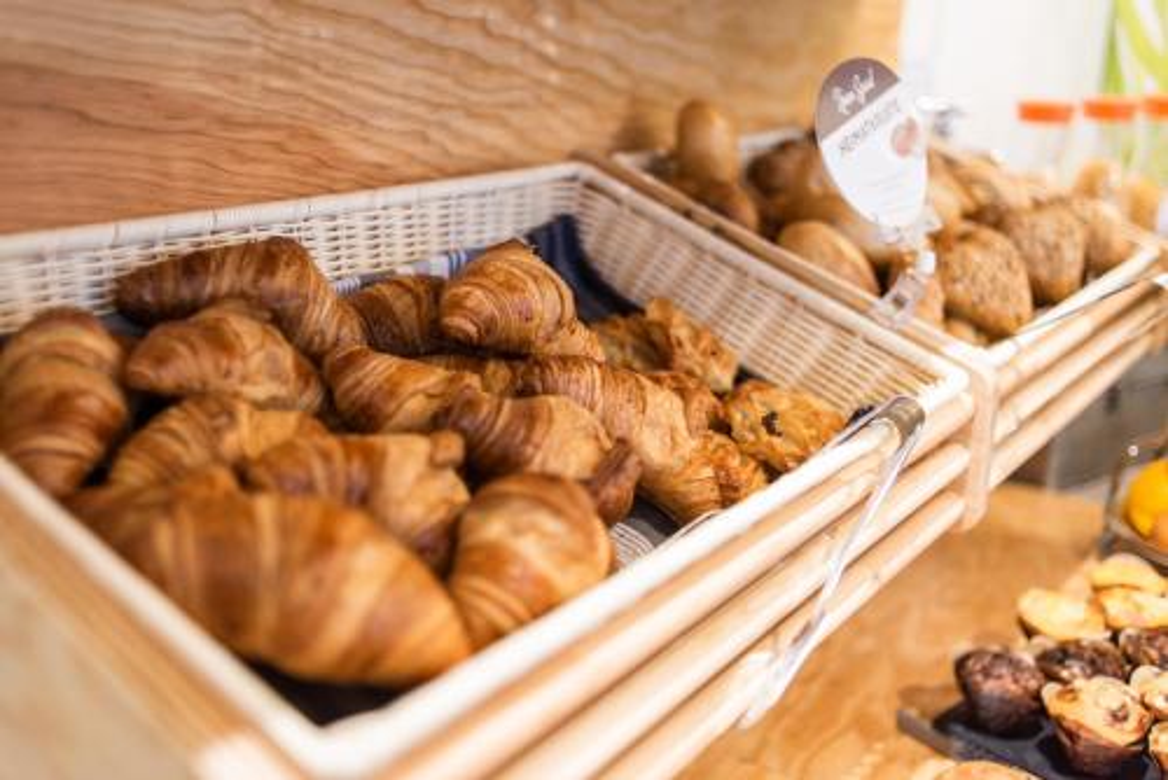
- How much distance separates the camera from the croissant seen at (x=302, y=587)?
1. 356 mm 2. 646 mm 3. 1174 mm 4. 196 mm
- 2
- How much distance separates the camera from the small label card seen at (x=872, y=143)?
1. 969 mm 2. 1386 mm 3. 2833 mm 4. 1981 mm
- 1
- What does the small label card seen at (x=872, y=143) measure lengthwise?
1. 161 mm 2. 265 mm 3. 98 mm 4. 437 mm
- 3
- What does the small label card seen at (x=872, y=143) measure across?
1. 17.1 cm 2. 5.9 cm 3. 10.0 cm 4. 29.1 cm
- 2
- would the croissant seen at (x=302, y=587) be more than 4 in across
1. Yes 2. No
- 2
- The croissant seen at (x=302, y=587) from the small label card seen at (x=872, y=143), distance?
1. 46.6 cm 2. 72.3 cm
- 1
